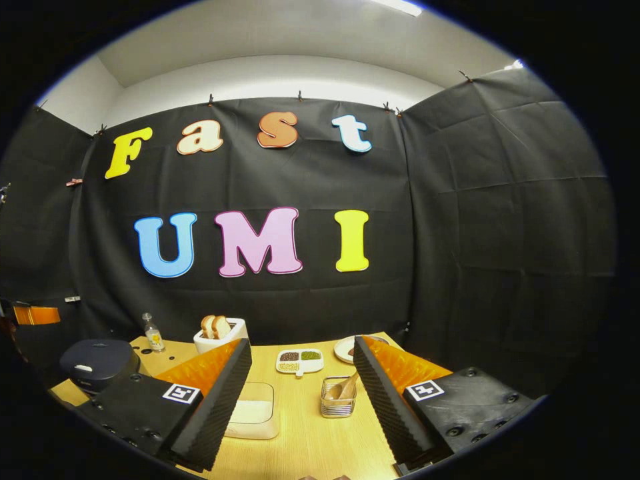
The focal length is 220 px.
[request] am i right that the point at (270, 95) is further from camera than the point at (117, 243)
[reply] Yes
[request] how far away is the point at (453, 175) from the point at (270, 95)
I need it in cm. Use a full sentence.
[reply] The point at (270, 95) and the point at (453, 175) sit about 107.0 cm from each other.
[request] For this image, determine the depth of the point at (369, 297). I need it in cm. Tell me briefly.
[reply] The point at (369, 297) sits 101.3 cm from the camera.
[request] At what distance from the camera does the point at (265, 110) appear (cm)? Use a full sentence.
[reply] The range from the camera to the point at (265, 110) is 87.3 cm.
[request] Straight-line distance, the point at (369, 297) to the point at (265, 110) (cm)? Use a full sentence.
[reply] The straight-line distance between the point at (369, 297) and the point at (265, 110) is 118.6 cm.
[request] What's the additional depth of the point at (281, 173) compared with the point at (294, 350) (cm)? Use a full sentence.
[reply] The camera's distance to the point at (281, 173) is greater than its distance to the point at (294, 350) by 19.5 cm.
